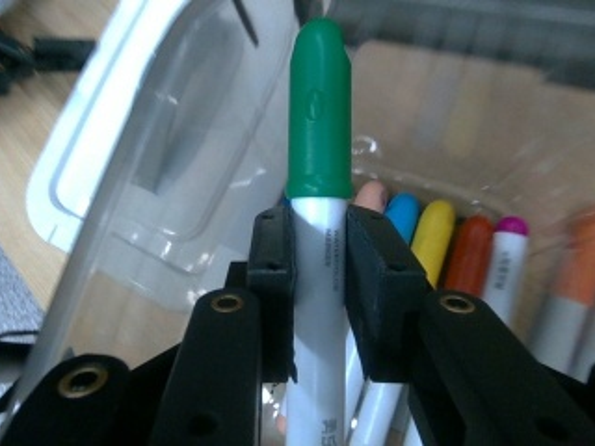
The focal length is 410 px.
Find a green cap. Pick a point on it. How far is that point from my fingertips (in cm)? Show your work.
Where the fingertips would meet: pixel (310, 246), depth ≈ 11.2 cm
Green cap: pixel (320, 62), depth ≈ 9.6 cm
Ahead = object depth - fingertip depth = 9.6 - 11.2 = -1.6 cm
Right of the fingertips ≈ 0.1 cm
Down from the fingertips ≈ -4.5 cm
Straight-line distance = √(ahead² + right² + down²) = √((-1.6)² + 0.1² + (-4.5)²) = 4.8 cm
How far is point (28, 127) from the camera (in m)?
0.301
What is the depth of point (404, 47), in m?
0.134
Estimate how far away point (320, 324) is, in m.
0.096
